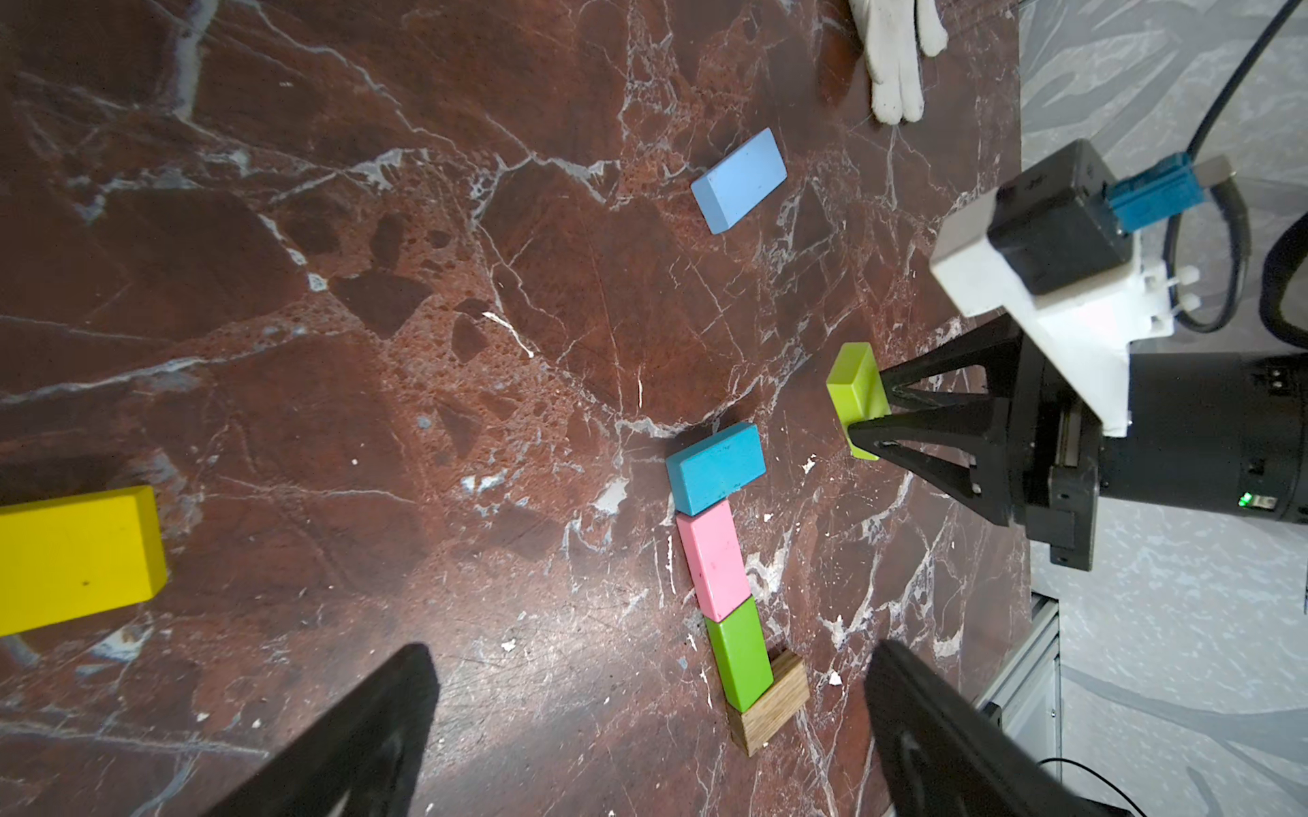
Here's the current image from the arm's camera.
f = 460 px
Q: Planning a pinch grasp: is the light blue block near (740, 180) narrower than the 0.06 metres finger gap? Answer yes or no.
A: yes
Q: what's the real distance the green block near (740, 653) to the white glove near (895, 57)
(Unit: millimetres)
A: around 418 millimetres
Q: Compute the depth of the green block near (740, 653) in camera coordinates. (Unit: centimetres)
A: around 27.1 centimetres
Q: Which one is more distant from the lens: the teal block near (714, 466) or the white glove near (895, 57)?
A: the white glove
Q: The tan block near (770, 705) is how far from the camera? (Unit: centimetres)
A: around 28.8 centimetres
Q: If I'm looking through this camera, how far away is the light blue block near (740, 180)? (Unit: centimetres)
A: around 25.7 centimetres
